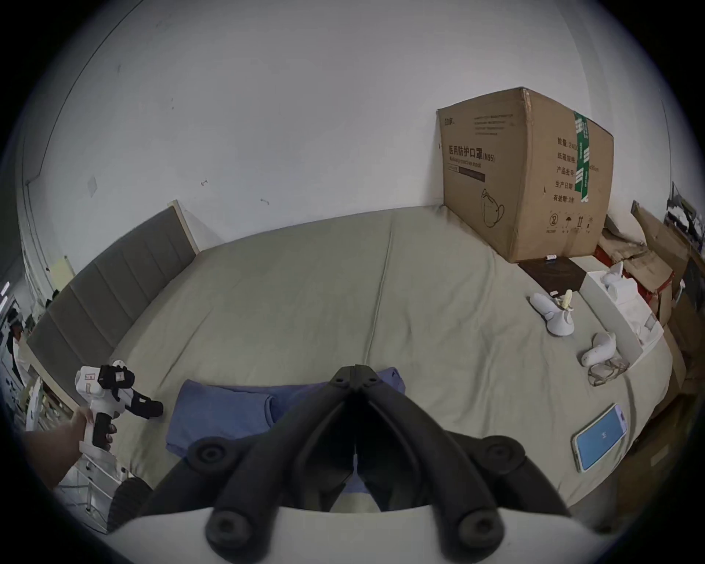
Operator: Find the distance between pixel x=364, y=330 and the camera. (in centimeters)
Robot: 40.5 centimeters
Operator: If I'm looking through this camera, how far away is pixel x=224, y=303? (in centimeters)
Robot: 56.4 centimeters
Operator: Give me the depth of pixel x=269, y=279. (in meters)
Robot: 0.628 meters
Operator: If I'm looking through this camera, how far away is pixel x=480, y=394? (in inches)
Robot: 10.1 inches
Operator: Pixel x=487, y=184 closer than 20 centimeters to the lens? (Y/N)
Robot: N
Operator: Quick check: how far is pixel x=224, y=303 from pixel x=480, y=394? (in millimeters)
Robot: 679 millimeters
